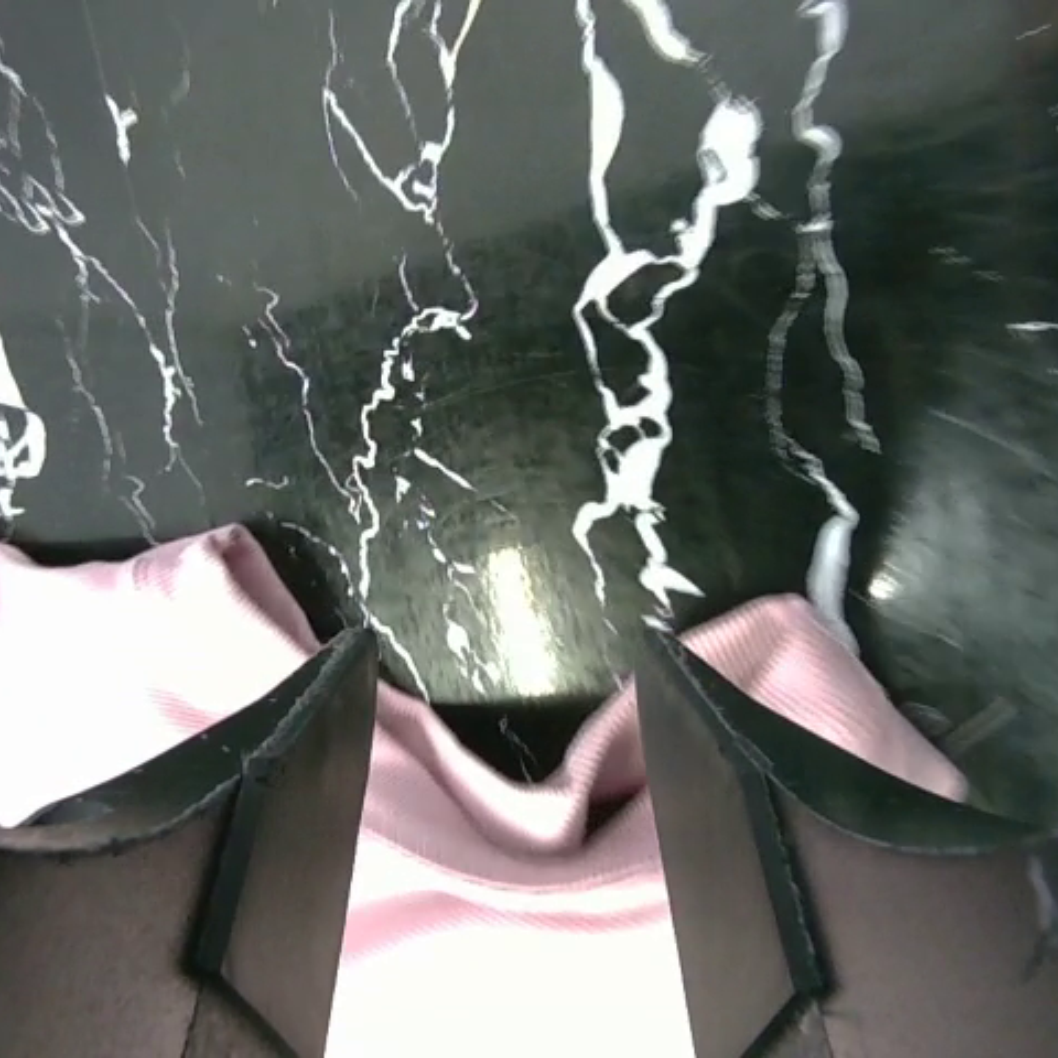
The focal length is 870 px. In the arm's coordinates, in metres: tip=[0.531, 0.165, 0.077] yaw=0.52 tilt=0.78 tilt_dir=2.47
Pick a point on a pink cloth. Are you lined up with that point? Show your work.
Pink cloth: pixel (508, 935)
Going straight down, the gripper lands at: (597, 578)
Gap right in the picture ≈ -0.019 m
Gap up in the picture ≈ -0.092 m
Picture right, in the arm's axes = (cos(yaw), sin(yaw)) = (cos(0.52), sin(0.52)) = (0.868, 0.497)
Picture up, in the arm's axes = (-sin(yaw), cos(yaw)) = (-0.497, 0.868)
Move = gap right * picture right + gap up * picture up = -0.019 * (0.868, 0.497) + (-0.092) * (-0.497, 0.868) = (0.029, -0.089) m
New position = tip + move = (0.531, 0.165) + (0.029, -0.089) = (0.560, 0.076) m
Length of the move = sqrt(0.029^2 + (-0.089)^2) = 0.094 m
Lined up (within 0.02 m)? 0.094 >= 0.02, so no
